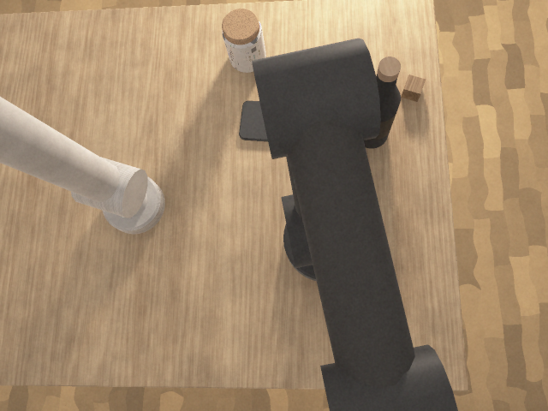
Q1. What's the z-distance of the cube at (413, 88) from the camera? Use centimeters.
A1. 89.4 cm

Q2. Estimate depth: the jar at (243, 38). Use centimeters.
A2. 85.8 cm

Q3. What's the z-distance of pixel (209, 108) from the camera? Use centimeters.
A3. 94.9 cm

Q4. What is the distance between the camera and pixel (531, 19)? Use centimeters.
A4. 171.7 cm

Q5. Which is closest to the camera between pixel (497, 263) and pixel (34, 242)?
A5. Pixel (34, 242)

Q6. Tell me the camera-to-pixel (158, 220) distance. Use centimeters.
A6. 89.3 cm

